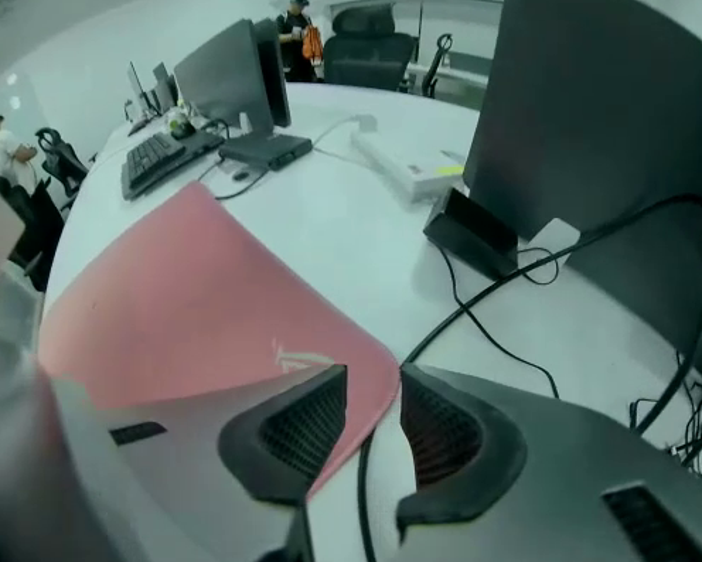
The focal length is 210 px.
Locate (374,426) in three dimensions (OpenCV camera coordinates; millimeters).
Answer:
(13, 99, 131)

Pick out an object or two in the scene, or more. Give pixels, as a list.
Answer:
- black cable [507,279]

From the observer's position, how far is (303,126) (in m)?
0.435

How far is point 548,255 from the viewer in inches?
6.47

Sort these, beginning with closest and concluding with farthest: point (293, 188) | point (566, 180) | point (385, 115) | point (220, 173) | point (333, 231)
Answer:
point (566, 180), point (333, 231), point (293, 188), point (220, 173), point (385, 115)

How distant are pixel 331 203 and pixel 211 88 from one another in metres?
0.597

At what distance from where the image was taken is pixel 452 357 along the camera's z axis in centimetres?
14.8

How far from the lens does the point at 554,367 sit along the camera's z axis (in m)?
0.126

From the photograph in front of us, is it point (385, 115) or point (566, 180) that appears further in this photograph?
point (385, 115)

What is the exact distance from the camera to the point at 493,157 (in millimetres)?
152

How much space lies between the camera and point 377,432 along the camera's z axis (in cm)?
12.9

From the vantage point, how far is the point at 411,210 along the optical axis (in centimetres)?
24.0

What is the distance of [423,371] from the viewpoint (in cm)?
9.7

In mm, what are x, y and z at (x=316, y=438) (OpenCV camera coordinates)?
(-16, 67, 81)

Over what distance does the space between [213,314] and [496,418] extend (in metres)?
0.219

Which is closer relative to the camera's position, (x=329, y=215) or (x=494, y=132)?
(x=494, y=132)

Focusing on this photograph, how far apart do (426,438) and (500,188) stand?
0.215 m

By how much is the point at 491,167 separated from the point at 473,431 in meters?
0.211
